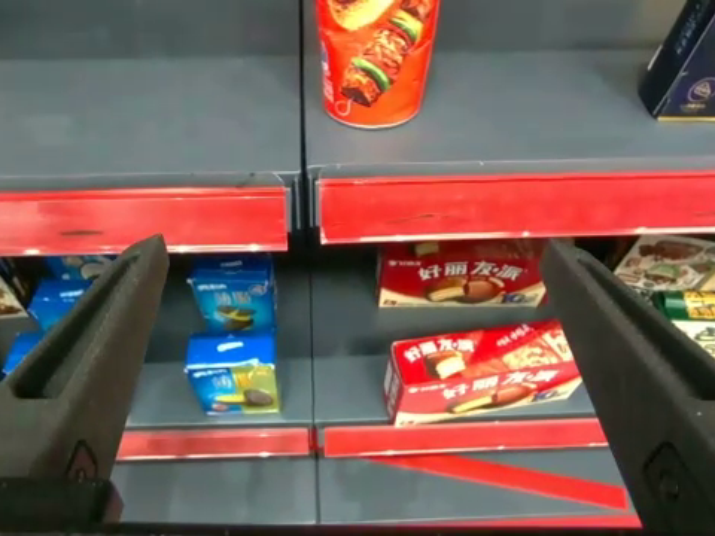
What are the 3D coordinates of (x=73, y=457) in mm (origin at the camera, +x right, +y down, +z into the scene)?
(-44, 30, 73)

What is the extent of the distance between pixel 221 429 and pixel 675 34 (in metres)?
0.594

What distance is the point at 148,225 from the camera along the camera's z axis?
290 millimetres

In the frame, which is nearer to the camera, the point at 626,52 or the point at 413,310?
the point at 626,52

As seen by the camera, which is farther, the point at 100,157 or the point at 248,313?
the point at 248,313

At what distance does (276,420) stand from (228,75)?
0.431 m

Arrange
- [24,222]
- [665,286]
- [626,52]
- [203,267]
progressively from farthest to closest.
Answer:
[665,286]
[203,267]
[626,52]
[24,222]

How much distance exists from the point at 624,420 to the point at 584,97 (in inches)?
12.27

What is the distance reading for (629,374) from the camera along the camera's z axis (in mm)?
93

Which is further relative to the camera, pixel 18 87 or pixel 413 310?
pixel 413 310

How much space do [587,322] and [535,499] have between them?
991 millimetres

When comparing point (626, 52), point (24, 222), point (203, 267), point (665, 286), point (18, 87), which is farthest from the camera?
point (665, 286)

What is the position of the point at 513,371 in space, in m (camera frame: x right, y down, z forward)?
(0.174, 0.117, 0.562)

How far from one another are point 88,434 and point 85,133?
0.957 feet

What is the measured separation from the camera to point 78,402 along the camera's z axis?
7.4cm

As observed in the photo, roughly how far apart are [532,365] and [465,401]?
0.295ft

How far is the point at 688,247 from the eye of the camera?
63.7cm

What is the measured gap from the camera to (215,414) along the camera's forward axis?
611 mm

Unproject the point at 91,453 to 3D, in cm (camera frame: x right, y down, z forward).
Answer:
(-4.5, 3.1, 7.9)

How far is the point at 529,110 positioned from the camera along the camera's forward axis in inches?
13.22

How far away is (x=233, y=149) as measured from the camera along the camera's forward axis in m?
0.304

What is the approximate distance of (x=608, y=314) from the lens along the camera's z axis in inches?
3.94

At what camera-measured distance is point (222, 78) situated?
1.164 ft
